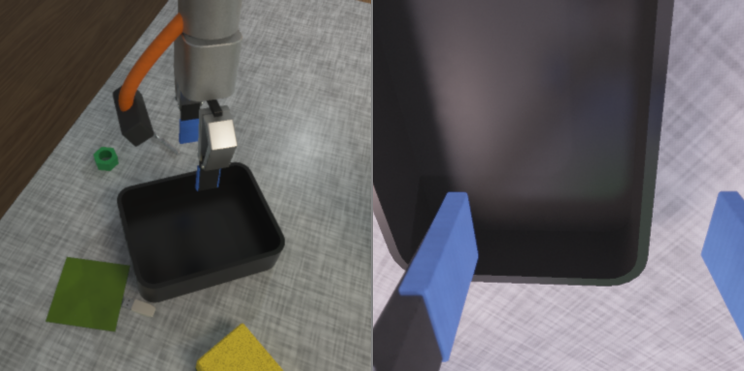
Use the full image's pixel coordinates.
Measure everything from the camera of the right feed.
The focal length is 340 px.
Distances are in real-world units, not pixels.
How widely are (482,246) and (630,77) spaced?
13.8 centimetres

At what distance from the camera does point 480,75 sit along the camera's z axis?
18.7 cm

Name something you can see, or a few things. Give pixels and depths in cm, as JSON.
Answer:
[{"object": "tray", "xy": [498, 80], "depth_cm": 18.7}]

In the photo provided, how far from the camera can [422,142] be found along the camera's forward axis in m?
0.211

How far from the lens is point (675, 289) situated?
0.834ft

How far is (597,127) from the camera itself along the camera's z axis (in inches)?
7.67

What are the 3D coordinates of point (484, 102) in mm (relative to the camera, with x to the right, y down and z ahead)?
(-42, -47, 194)

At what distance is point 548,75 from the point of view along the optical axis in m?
0.183

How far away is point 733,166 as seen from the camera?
7.91 inches

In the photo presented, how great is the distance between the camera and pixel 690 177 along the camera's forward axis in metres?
0.207

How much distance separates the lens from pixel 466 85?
0.191 m

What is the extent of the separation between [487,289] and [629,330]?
0.120 meters

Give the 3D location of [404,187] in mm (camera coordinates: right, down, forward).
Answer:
(-91, 1, 205)
